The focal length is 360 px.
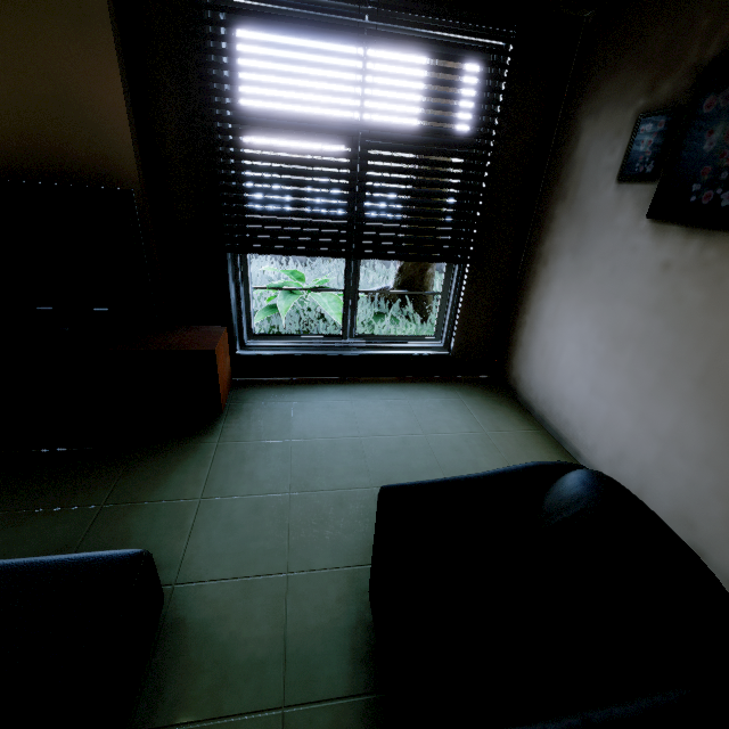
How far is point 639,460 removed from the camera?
2148 mm

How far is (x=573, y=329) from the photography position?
8.74ft

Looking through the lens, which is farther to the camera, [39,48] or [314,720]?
[39,48]

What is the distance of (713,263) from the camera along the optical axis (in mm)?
1761

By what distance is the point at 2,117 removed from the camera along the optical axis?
7.17ft

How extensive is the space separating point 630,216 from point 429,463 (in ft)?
6.46

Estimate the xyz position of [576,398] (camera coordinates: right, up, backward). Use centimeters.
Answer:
(153, -24, -263)

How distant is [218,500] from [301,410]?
1.01 meters

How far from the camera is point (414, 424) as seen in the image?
2.88 metres

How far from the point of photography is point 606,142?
237 centimetres

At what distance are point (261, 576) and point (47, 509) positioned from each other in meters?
1.25

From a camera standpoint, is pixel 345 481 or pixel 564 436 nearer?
pixel 345 481

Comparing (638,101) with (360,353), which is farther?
(360,353)

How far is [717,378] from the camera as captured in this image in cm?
175

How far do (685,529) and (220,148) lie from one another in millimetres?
3589

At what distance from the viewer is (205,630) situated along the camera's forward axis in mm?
1485

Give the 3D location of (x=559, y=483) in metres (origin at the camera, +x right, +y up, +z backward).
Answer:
(0.69, -0.42, -1.28)

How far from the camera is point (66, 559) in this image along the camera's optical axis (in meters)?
1.32

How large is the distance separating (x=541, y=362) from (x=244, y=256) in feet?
8.39

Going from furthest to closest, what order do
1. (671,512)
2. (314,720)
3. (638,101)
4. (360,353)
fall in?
(360,353) → (638,101) → (671,512) → (314,720)

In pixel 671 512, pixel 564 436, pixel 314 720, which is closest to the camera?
pixel 314 720

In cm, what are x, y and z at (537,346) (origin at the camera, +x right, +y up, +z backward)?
(146, 15, -307)

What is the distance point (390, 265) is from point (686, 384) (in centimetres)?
806
